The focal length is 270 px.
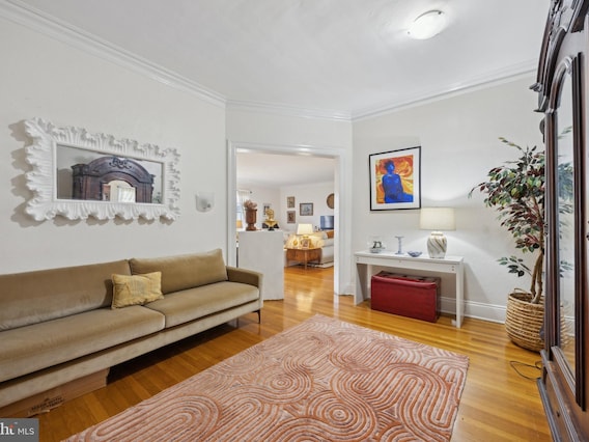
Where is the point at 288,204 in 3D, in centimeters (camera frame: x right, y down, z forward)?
(-21, -64, 1054)

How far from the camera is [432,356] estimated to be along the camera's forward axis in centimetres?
225

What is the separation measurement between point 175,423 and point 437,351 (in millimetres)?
2092

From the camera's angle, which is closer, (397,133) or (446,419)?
(446,419)

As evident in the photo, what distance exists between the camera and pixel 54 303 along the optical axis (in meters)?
2.05

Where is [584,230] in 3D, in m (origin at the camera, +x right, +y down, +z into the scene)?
(1.00, 0.03, 0.91)

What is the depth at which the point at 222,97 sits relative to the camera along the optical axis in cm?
357

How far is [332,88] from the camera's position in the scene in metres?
3.36

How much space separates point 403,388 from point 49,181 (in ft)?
10.4

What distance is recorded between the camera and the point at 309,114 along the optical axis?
400cm

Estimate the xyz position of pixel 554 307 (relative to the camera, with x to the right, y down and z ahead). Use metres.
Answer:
(1.36, 0.45, 1.38)

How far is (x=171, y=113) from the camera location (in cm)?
310

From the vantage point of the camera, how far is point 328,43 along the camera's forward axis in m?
2.49

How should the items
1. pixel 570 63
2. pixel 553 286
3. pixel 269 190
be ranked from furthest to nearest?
pixel 269 190
pixel 553 286
pixel 570 63

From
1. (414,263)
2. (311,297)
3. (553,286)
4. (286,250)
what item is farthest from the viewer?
(286,250)

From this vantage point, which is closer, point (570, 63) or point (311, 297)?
point (570, 63)

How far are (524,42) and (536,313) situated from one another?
8.02 ft

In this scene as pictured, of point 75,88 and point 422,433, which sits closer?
point 422,433

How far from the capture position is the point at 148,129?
114 inches

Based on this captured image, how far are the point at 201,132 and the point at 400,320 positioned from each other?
3321 millimetres

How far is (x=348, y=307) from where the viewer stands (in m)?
3.57

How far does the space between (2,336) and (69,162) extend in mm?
1396

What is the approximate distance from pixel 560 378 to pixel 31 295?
3.26 meters
